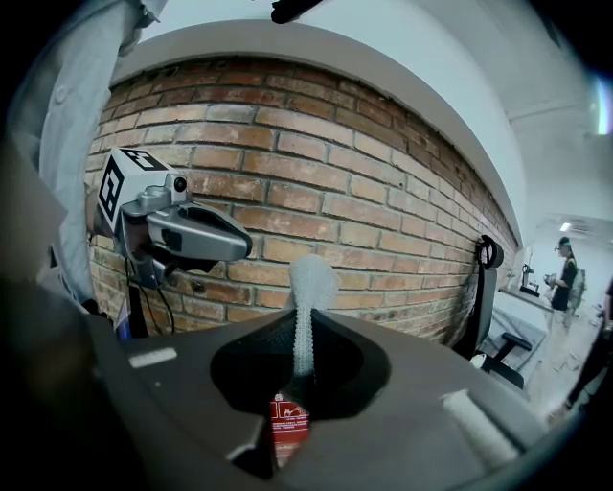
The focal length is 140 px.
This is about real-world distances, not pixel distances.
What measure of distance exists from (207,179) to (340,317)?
1.144 ft

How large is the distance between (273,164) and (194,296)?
14.36 inches

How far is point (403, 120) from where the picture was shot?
1.098ft

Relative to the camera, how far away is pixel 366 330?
6.8 cm

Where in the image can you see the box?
(286, 422)

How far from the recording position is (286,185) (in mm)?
301

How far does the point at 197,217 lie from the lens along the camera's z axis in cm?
15.0

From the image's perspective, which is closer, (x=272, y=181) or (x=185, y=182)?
(x=185, y=182)

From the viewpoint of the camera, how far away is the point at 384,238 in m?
0.369

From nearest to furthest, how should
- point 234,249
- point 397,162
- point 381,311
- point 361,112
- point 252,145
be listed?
point 234,249, point 252,145, point 361,112, point 397,162, point 381,311

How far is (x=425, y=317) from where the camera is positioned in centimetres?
47.2

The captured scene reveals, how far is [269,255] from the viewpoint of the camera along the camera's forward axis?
0.315 metres

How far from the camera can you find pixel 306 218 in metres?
0.320

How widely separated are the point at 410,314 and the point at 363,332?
1.872ft

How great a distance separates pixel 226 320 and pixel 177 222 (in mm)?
312

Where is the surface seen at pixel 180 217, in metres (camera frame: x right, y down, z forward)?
(-0.127, -0.024, 0.119)

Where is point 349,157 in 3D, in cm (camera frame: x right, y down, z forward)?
(10.5, -20.3, 32.0)

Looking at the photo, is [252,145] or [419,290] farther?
[419,290]
